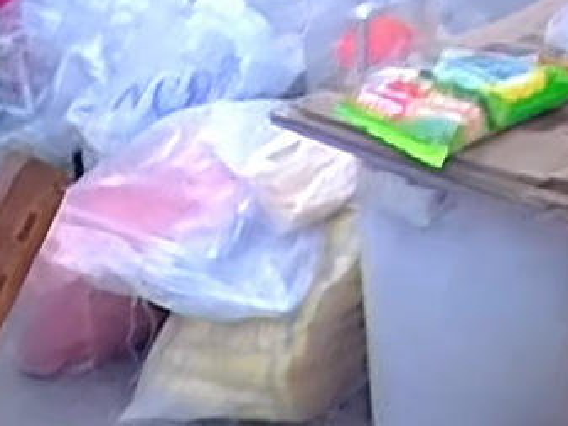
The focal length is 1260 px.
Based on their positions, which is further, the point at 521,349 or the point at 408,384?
the point at 408,384

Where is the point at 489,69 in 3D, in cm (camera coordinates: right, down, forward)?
(20.3, -14.2, 125.7)

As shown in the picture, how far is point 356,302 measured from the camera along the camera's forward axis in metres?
1.533

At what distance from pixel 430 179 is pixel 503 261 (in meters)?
0.102

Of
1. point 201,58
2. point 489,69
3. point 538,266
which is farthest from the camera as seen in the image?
point 201,58

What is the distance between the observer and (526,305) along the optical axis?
115.4cm

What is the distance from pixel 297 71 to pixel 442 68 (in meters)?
0.552

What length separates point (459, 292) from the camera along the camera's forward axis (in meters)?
1.213

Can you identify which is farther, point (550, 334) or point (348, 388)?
point (348, 388)

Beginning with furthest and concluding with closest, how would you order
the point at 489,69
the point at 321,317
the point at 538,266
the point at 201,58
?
the point at 201,58 > the point at 321,317 > the point at 489,69 > the point at 538,266

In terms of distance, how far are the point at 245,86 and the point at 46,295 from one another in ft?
1.330

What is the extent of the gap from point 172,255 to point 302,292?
0.570ft

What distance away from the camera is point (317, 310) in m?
1.514

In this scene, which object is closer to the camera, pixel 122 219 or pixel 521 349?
pixel 521 349

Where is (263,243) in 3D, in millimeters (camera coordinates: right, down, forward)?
(-24, 36, 1503)

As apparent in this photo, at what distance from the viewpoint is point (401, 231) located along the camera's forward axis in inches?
49.79

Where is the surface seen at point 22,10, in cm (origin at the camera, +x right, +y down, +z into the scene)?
(-40.8, -31.6, 194.9)

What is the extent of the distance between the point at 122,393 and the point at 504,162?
2.300 ft

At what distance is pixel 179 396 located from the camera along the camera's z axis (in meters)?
1.589

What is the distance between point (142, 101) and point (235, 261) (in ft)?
1.428

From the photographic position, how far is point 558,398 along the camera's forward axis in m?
1.211

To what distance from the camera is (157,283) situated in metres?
1.525

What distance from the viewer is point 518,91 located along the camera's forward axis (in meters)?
1.224
